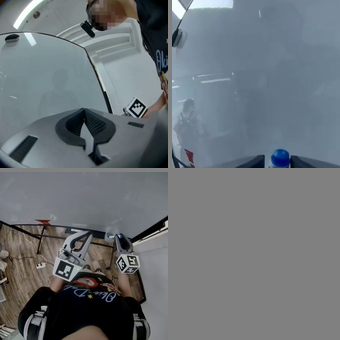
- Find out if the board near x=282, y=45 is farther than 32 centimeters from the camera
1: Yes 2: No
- 2
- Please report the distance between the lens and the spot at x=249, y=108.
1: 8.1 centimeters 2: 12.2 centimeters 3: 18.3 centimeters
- 3
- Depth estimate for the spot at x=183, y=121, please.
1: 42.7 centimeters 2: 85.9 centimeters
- 1
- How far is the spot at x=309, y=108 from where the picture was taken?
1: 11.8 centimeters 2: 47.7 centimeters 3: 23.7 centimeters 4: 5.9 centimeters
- 1
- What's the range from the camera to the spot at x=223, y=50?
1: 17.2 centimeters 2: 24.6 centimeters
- 2
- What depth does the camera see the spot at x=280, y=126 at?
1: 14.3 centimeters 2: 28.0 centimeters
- 1
